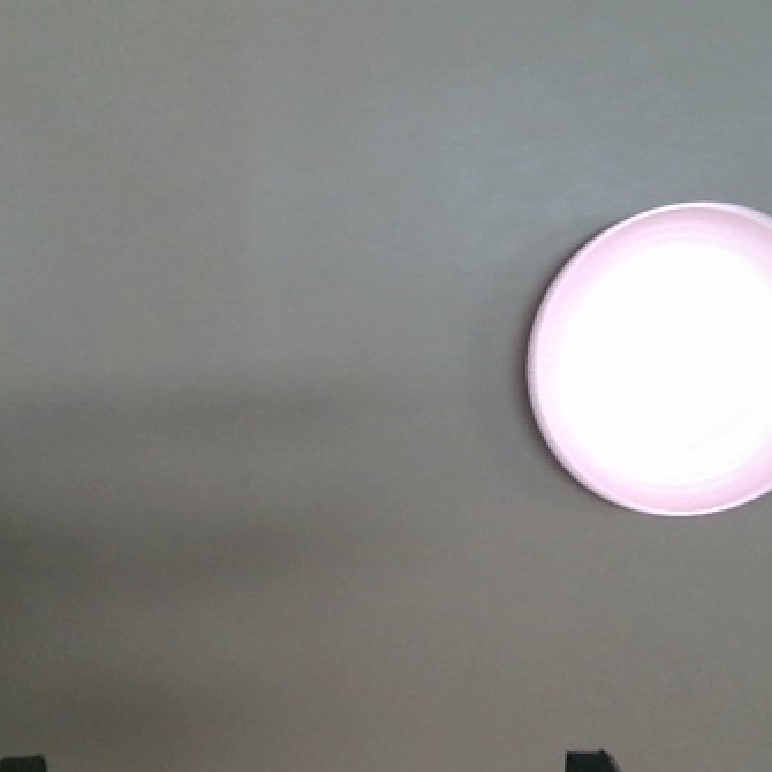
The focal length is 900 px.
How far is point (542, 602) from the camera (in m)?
0.611
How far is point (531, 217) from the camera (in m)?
0.565
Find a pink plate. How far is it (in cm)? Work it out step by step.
Position in the image: (692, 337)
Edge pixels: (690, 203), (690, 515)
Span in the image = 515 - 203 = 312 px
Real span: about 19.5 cm
Distance from the camera = focal length * real span / span in the image = 900 * 19.5 / 312 = 56.2 cm
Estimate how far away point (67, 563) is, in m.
0.620
